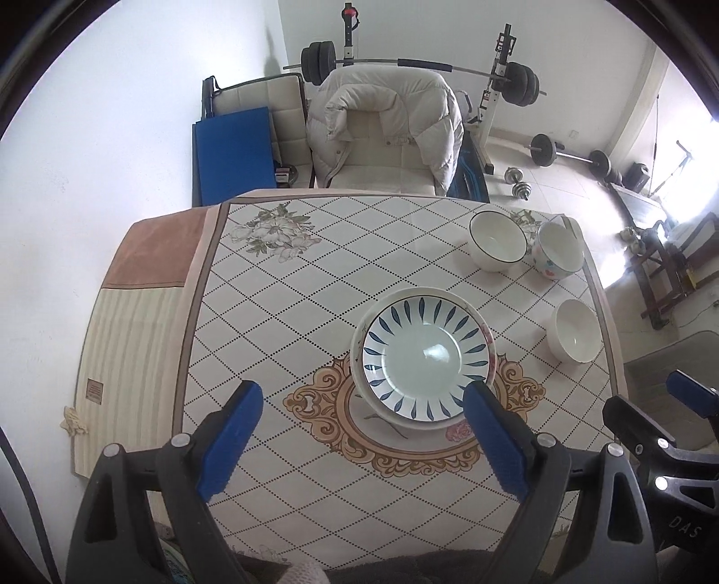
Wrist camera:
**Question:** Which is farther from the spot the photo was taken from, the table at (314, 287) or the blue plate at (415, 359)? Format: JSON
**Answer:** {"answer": "table"}

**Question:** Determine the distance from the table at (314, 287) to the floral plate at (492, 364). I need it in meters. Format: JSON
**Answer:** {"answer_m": 0.299}

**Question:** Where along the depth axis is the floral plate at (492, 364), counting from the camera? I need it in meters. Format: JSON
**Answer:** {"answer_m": 0.345}

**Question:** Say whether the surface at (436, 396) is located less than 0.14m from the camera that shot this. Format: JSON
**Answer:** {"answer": false}

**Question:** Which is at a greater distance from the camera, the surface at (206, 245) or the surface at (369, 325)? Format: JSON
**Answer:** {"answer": "surface at (206, 245)"}

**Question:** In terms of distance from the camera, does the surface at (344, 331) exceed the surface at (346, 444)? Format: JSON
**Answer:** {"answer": true}

